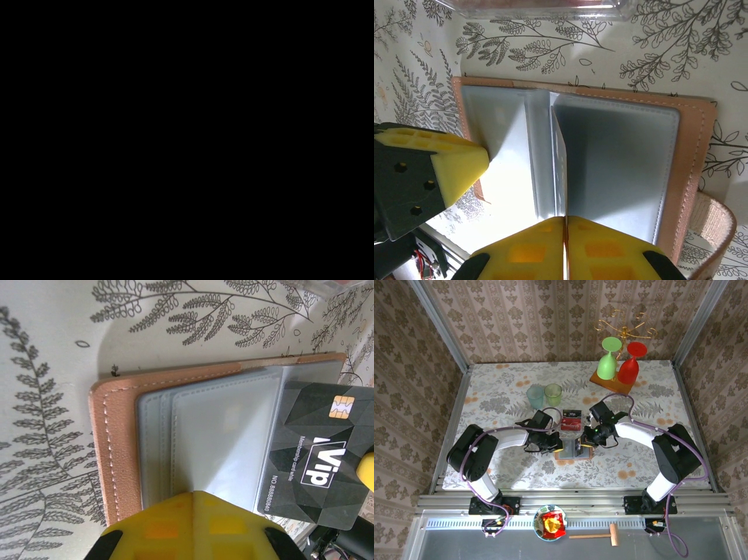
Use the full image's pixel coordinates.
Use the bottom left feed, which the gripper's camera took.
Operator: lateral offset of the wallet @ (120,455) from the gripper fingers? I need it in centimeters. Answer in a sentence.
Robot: The arm's lateral step to align the jaws with the wallet @ (120,455) is 2.3 centimeters left.
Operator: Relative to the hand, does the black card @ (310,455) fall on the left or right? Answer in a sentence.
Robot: In this image, the black card @ (310,455) sits on the gripper's right.
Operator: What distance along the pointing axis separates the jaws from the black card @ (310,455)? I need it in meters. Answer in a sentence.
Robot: To be level with the black card @ (310,455), the gripper must still advance 0.025 meters.
